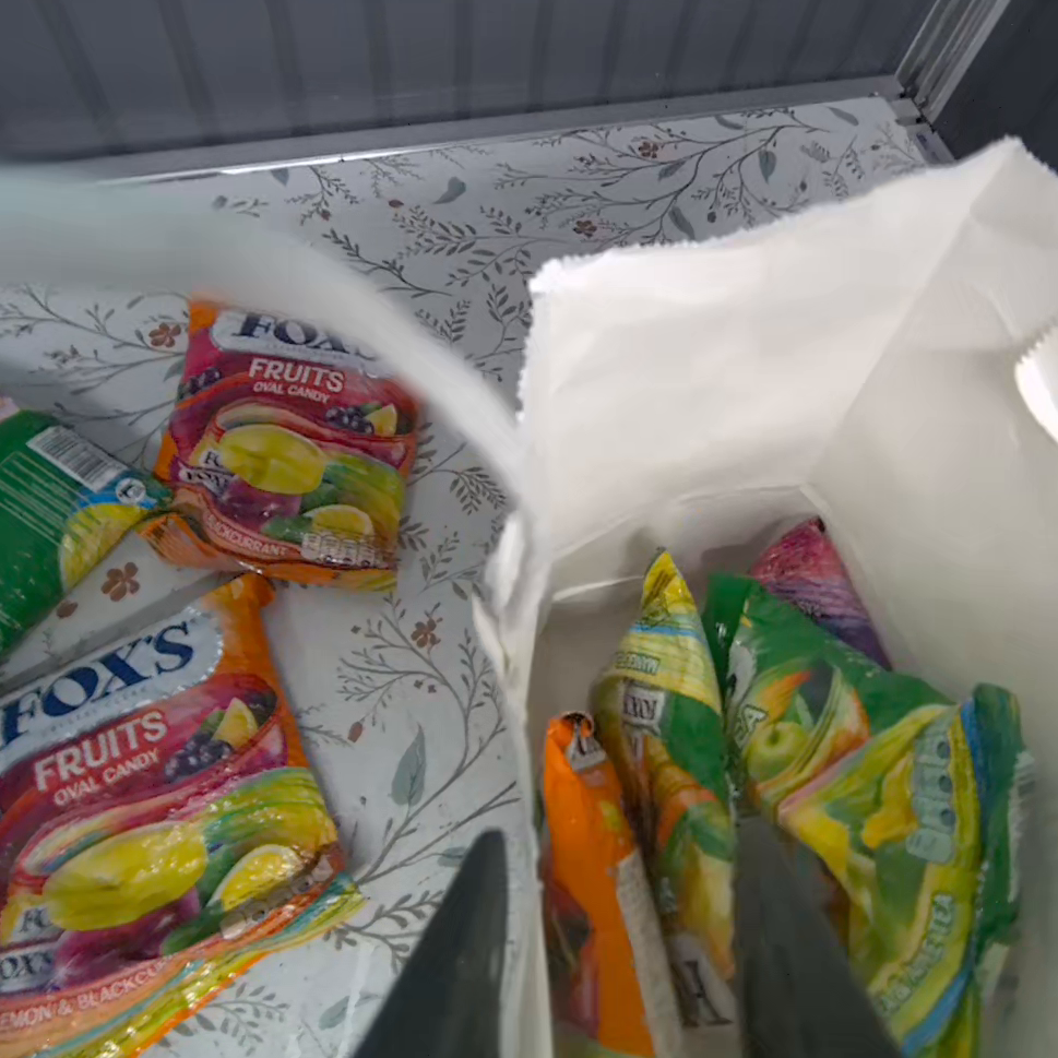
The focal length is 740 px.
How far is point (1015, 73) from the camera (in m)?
0.61
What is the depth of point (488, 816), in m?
0.33
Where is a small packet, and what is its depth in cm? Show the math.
Pixel: (288, 441)
Edge pixels: (266, 574), (308, 323)
Size in pixels = √((308 - 266)² + (574 - 323)²) = 254 px
Actual size ≈ 12.4 cm
Depth = focal length × actual size / size in pixels = 740 × 12.4 / 254 = 36.1 cm
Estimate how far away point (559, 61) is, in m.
0.54
